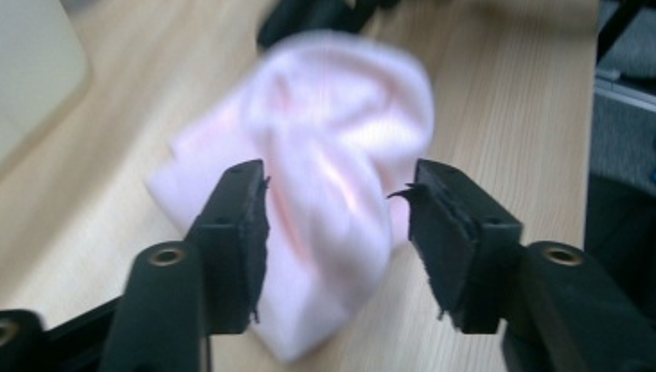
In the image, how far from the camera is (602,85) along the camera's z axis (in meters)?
1.037

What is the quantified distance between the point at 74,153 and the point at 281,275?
117mm

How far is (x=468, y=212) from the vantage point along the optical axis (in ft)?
0.268

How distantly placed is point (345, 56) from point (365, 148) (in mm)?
36

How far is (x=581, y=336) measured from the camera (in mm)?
56

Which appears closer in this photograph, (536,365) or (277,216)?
(536,365)

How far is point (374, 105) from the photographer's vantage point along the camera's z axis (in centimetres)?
15.1

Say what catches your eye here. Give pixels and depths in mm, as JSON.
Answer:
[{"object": "cloth", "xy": [326, 205], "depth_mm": 134}]

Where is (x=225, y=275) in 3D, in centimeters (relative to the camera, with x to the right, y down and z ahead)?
(-2.1, 1.8, 7.7)

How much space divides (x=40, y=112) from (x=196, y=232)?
15.0 cm

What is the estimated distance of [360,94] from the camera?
0.150 m

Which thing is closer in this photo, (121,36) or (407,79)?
(407,79)

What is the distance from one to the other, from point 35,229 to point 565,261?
0.186m

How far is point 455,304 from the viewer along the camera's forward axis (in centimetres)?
8.3

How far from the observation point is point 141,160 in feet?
0.578

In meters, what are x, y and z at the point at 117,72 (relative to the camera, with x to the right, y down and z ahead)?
(-0.110, -0.059, 0.200)

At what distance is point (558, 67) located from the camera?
0.226 m

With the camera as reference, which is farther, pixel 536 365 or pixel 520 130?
pixel 520 130
